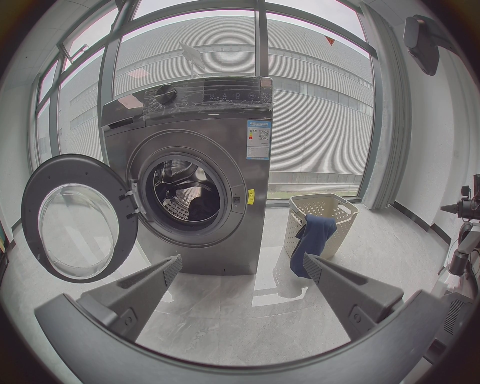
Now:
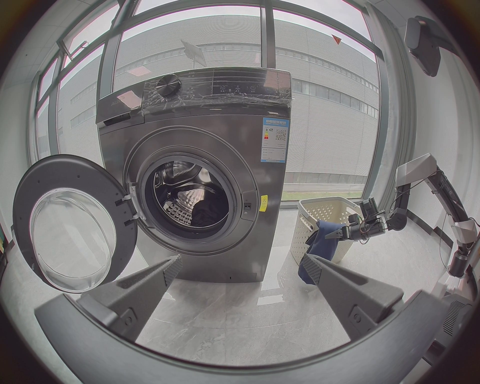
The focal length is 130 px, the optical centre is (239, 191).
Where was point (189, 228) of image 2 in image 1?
[185, 222]
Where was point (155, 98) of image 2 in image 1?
[155, 105]
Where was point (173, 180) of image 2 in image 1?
[172, 178]
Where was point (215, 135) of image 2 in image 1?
[206, 136]
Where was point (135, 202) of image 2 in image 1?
[136, 197]
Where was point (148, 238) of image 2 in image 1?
[147, 231]
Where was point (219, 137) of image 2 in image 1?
[210, 138]
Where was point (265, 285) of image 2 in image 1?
[259, 279]
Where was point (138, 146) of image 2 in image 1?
[139, 147]
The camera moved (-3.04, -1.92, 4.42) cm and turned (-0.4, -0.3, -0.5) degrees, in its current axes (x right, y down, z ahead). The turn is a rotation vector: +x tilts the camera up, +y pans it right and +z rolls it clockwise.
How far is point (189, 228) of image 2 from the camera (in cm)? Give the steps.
Same point in image 1: (185, 222)
Lens distortion: small
With the camera's turn undone = (185, 222) rotated by (0.4, 0.3, 0.5) degrees = (186, 221)
Parallax in y = 221 − 228 = -7 px, too small to triangulate
Depth by eye ≈ 49.2 cm
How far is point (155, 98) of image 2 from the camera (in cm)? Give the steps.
Same point in image 1: (155, 105)
Lens distortion: too large to triangulate
Depth by eye ≈ 23.9 cm
